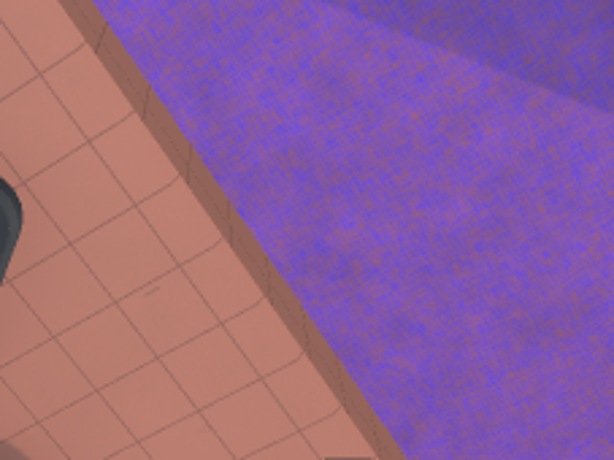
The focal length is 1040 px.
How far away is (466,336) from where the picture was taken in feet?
4.327

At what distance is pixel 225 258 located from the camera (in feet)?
0.741

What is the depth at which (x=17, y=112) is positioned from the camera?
0.681 ft

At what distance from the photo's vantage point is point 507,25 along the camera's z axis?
1.157 metres
